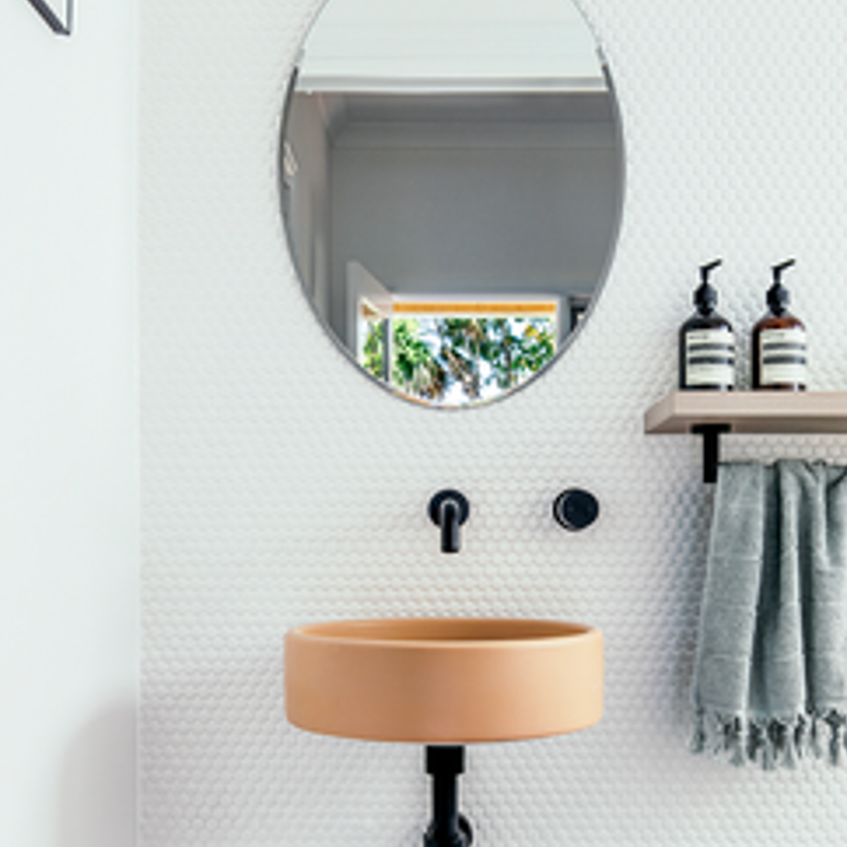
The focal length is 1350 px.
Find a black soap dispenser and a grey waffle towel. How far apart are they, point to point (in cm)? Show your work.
Black soap dispenser: at (705, 341), depth ≈ 198.6 cm
Grey waffle towel: at (806, 614), depth ≈ 197.6 cm
Offset in the image plane ≈ 42.6 cm
Depth offset = 198.6 − 197.6 = 1.0 cm
Total distance = √(offset in the image plane² + depth offset²) = √(42.6² + 1.0²) = 42.6 cm
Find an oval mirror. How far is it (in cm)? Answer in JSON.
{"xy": [453, 169], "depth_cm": 210.5}
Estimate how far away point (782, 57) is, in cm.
208.5
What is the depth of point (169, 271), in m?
2.103
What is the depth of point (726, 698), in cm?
195.4
